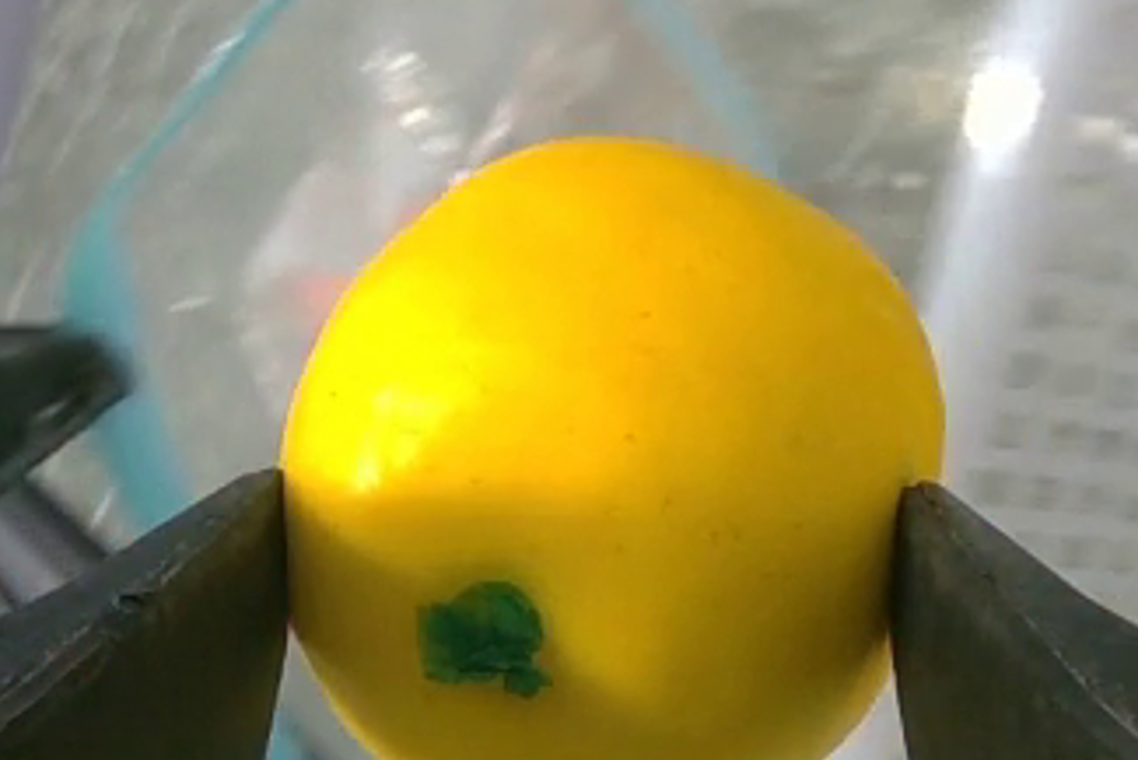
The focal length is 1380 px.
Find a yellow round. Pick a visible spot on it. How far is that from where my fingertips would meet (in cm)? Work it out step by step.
Where the fingertips would meet: pixel (587, 511), depth ≈ 14.9 cm
Yellow round: pixel (621, 408), depth ≈ 12.6 cm
Ahead = object depth − fingertip depth = 12.6 − 14.9 = -2.3 cm
Right of the fingertips ≈ 0.4 cm
Down from the fingertips ≈ -1.2 cm
Distance = √(ahead² + right² + down²) = √((-2.3)² + 0.4² + (-1.2)²) = 2.6 cm
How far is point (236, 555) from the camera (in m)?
0.126
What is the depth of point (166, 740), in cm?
10.8
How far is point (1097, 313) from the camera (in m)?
0.228
